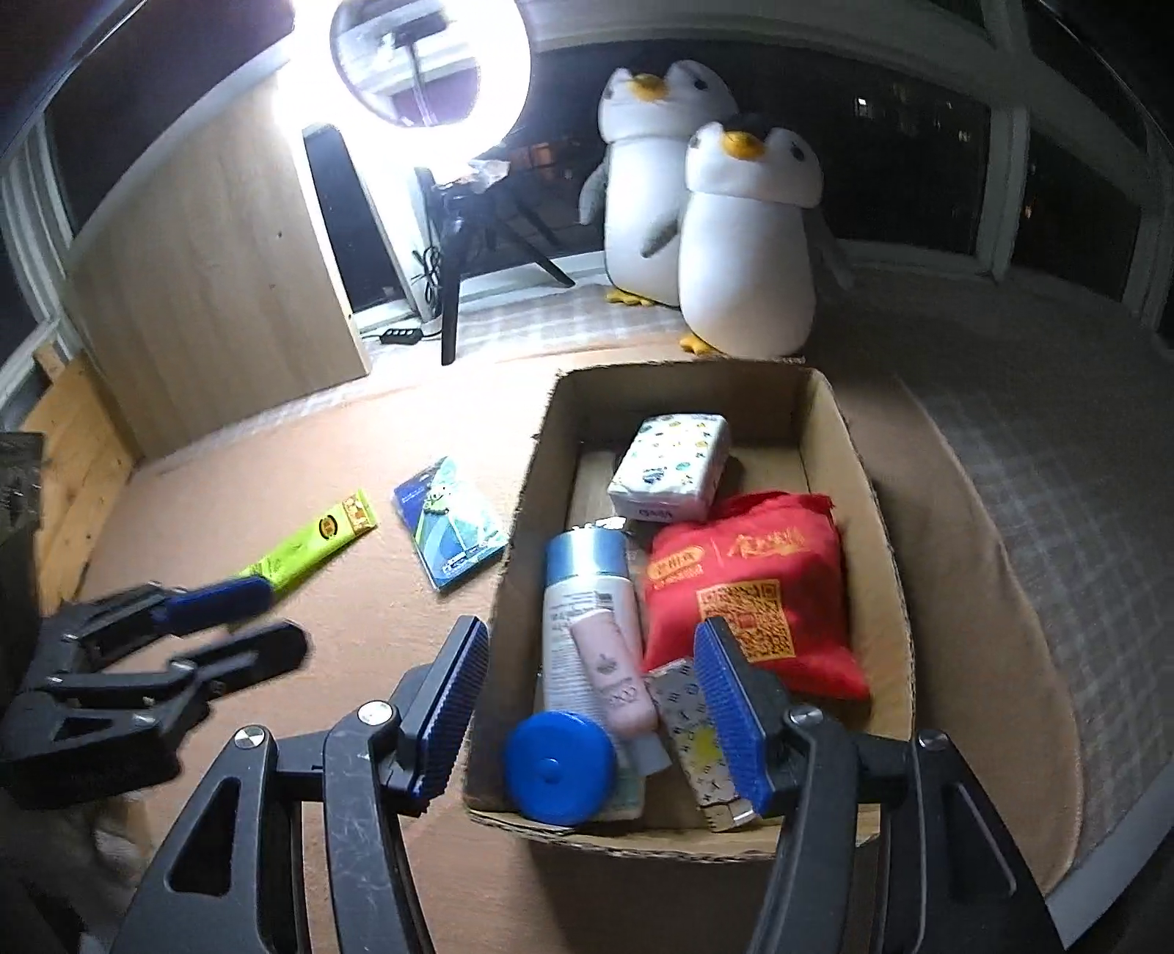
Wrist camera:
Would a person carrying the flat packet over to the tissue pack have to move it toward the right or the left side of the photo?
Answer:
right
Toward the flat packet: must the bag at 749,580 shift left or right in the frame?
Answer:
left
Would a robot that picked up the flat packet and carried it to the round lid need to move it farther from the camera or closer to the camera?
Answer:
closer
